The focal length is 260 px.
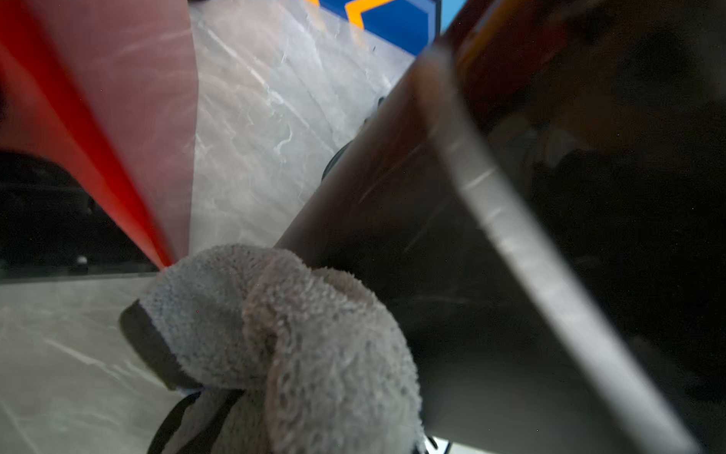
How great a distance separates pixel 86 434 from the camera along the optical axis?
0.134 meters

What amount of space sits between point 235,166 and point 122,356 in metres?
0.148

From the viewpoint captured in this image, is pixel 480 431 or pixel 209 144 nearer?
pixel 480 431

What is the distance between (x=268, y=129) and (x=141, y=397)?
8.63 inches

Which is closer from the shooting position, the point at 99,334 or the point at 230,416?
the point at 230,416

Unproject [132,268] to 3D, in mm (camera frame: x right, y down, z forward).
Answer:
(-152, 25, 166)

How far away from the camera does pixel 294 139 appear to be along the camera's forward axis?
27.1 cm

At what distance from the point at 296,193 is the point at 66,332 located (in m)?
0.172

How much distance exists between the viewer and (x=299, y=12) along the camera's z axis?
1.174 ft

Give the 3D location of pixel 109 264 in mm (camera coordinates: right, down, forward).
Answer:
(-162, 23, 161)

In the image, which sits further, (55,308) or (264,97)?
(264,97)

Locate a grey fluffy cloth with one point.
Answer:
(283, 345)

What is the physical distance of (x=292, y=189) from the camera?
249 millimetres

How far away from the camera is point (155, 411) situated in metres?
0.150

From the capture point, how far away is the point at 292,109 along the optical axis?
0.286 metres

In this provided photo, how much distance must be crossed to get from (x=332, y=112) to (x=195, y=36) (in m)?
0.155

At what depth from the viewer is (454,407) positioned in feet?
0.224

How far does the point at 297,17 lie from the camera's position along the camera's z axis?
353 millimetres
